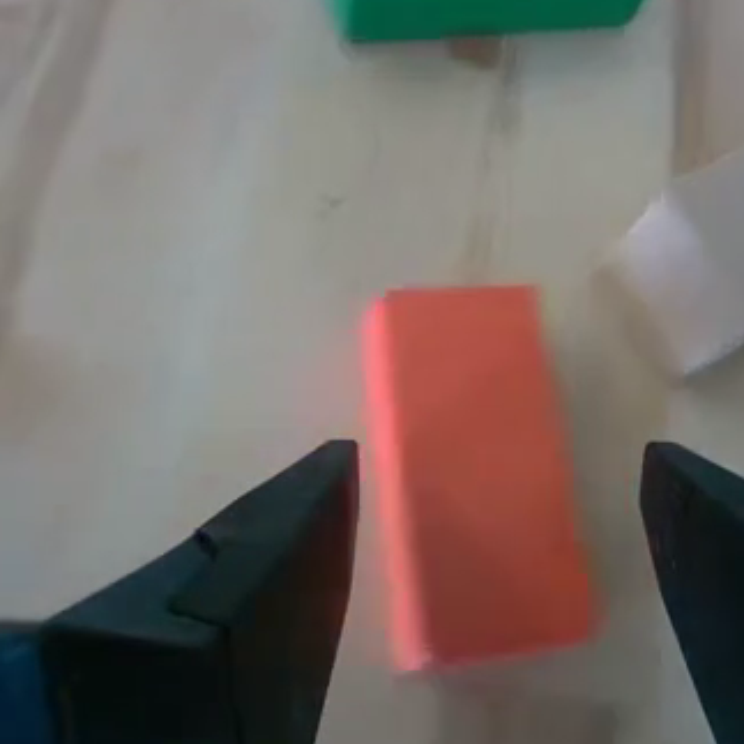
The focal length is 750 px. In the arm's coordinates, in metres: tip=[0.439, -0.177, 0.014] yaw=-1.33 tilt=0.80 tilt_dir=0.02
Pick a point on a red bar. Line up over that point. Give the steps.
Red bar: at (475, 475)
Spot straight below the gripper: (494, 496)
Offset right in the image ≈ -0.003 m
Offset up in the image ≈ 0.003 m
Image right, in the arm's axes = (cos(yaw), sin(yaw)) = (cos(-1.33), sin(-1.33)) = (0.238, -0.971)
Image up, in the arm's axes = (-sin(yaw), cos(yaw)) = (0.971, 0.238)
Move = offset right × image right + offset up × image up = -0.003 × (0.238, -0.971) + 0.003 × (0.971, 0.238) = (0.002, 0.004) m
Goal = tip + move = (0.439, -0.177) + (0.002, 0.004) = (0.441, -0.173) m
Length of the move = √(0.002² + 0.004²) = 0.004 m
Lined up already (within 0.02 m)? 0.004 < 0.02, so yes
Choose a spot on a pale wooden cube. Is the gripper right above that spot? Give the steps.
Pale wooden cube: at (724, 279)
Spot straight below the gripper: (494, 496)
Offset right in the image ≈ 0.043 m
Offset up in the image ≈ 0.042 m
Image right, in the arm's axes = (cos(yaw), sin(yaw)) = (cos(-1.33), sin(-1.33)) = (0.238, -0.971)
Image up, in the arm's axes = (-sin(yaw), cos(yaw)) = (0.971, 0.238)
Move = offset right × image right + offset up × image up = 0.043 × (0.238, -0.971) + 0.042 × (0.971, 0.238) = (0.051, -0.032) m
Goal = tip + move = (0.439, -0.177) + (0.051, -0.032) = (0.490, -0.209) m
Length of the move = √(0.051² + (-0.032)²) = 0.060 m
Lined up (within 0.02 m)? 0.060 ≥ 0.02, so no
